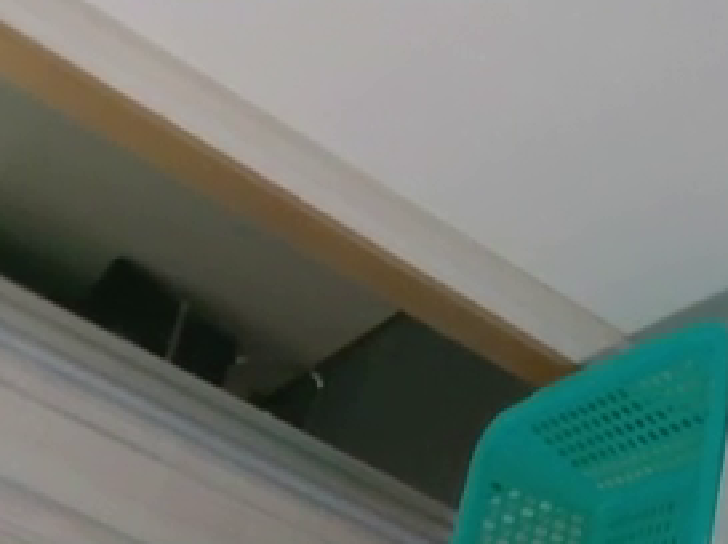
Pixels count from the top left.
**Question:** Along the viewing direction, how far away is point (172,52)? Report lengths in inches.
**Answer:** ~27.8 inches

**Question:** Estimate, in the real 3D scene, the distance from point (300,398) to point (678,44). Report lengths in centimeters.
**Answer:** ~380.8 centimeters

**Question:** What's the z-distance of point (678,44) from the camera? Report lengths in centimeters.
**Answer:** ~55.7 centimeters

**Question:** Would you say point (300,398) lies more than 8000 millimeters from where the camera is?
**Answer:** no

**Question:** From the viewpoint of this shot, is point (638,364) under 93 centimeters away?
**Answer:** yes

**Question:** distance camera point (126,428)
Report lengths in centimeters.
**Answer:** ~92.1 centimeters

